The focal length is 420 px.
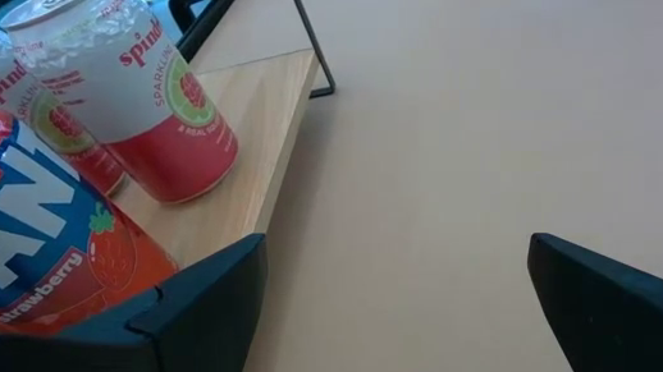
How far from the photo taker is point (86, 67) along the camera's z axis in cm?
19.7

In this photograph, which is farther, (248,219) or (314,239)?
(314,239)

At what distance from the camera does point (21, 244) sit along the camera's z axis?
0.490 ft

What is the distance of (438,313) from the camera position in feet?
0.697

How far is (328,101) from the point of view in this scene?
1.274 feet

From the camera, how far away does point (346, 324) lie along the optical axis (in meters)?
0.228

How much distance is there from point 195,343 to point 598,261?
0.262 feet

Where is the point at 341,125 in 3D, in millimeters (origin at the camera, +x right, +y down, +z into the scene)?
(9, -52, 356)

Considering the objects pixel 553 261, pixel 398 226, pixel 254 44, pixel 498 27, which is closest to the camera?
pixel 553 261

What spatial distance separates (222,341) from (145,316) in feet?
0.064

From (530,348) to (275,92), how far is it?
251 millimetres

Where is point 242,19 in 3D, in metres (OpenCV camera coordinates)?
(-0.132, -0.249, 0.625)

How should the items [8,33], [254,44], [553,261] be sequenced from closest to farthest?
[553,261] → [8,33] → [254,44]

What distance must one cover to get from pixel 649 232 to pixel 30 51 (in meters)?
0.311

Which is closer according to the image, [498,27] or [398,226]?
[398,226]

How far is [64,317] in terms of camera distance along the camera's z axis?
6.58 inches

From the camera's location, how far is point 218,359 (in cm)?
8.0

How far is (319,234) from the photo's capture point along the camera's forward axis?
0.918ft

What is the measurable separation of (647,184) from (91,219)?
276 mm

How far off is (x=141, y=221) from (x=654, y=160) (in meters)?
0.315

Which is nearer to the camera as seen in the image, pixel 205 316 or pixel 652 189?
pixel 205 316

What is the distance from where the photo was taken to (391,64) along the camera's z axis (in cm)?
39.5

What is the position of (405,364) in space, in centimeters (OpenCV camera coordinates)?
(3.6, 8.8, 20.1)
